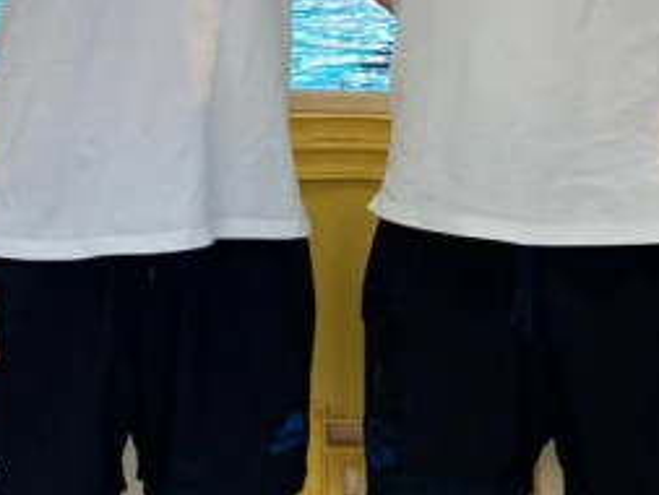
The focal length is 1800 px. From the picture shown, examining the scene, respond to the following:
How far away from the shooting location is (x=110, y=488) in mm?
2051

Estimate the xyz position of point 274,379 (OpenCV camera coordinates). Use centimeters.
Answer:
(-6, 15, 204)

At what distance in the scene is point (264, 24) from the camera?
77.8 inches

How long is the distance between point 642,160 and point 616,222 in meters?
0.07

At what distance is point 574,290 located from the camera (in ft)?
6.54

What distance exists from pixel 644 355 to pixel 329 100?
23.7 inches

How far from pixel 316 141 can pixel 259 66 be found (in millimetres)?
359

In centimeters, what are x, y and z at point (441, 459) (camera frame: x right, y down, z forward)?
(13, 24, 208)

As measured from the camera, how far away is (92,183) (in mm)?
1964

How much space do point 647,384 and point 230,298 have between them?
474 mm

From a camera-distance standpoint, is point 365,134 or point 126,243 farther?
point 365,134

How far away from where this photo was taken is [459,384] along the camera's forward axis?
2056 mm

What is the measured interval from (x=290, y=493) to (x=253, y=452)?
77mm

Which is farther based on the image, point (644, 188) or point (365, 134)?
point (365, 134)

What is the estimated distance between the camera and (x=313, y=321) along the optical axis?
2.10m

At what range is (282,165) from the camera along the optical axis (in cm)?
201

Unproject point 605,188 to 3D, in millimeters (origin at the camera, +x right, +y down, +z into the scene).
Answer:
(299, -63, 1943)

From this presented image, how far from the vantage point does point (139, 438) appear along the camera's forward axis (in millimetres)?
2070

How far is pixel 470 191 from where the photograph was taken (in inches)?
77.7

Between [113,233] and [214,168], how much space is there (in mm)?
128
